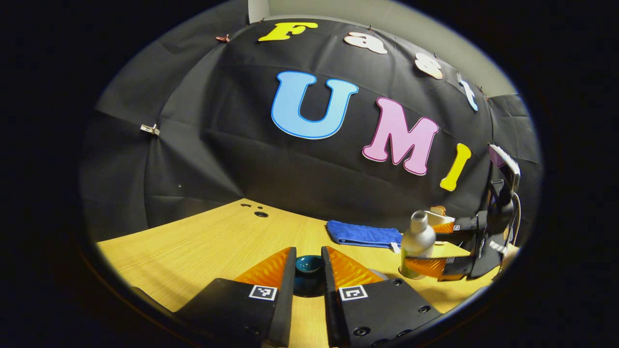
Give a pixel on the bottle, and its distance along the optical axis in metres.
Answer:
(418, 239), 0.180 metres

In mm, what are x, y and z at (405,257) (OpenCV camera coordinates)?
(168, 154, 199)

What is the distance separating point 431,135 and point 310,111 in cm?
56.4

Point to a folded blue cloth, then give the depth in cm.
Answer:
(362, 233), 49.7 cm

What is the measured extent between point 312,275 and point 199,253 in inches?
9.45

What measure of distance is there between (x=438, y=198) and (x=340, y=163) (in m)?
0.563

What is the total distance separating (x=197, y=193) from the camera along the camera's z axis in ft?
1.786

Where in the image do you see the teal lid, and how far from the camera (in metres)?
(309, 266), 0.114 metres

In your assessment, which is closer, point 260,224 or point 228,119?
point 260,224

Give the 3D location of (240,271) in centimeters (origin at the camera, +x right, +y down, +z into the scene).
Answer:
(-11.7, 18.0, 20.3)

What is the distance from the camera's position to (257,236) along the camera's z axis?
363mm

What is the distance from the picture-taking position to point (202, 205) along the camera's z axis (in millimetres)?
560

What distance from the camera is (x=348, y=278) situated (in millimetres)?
81

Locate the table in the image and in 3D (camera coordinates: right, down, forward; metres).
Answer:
(193, 246), at (-0.226, 0.150, 0.214)

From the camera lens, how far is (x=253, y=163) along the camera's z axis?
591 mm

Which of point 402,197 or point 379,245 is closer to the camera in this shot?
point 379,245

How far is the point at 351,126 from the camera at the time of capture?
553 mm

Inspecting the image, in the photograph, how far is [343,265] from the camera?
0.332ft

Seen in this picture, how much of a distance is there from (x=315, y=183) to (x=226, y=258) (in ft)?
1.462

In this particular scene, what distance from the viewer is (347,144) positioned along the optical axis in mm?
566

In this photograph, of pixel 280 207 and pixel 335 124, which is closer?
pixel 335 124
